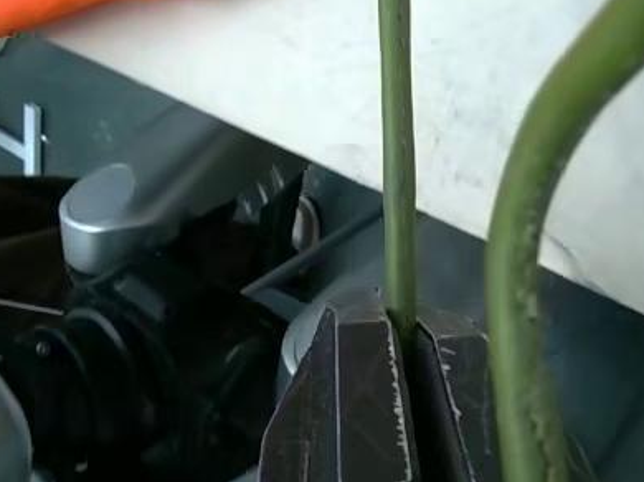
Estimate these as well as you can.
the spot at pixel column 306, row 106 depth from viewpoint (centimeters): 20.7
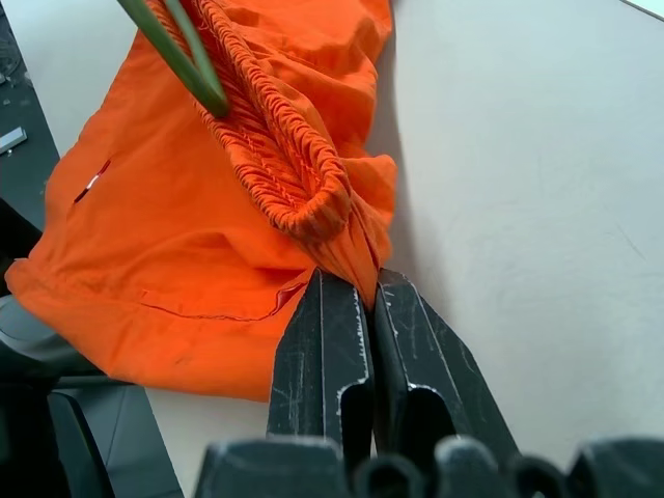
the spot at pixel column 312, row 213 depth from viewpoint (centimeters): 7.3
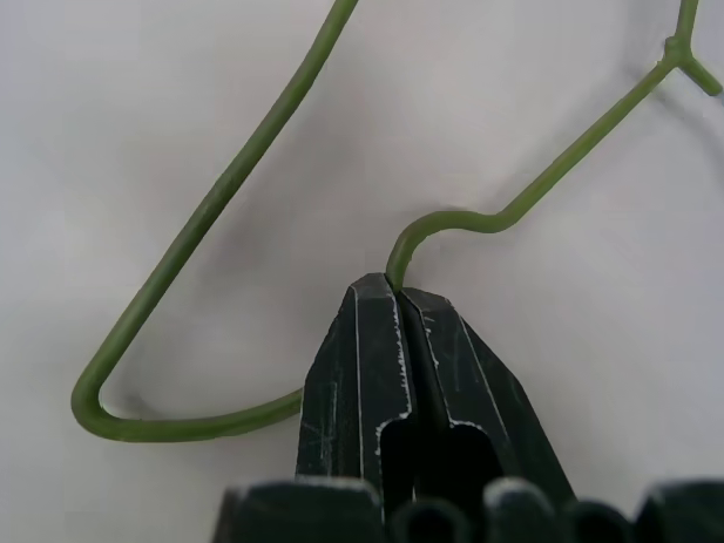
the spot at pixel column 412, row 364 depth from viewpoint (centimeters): 7.0
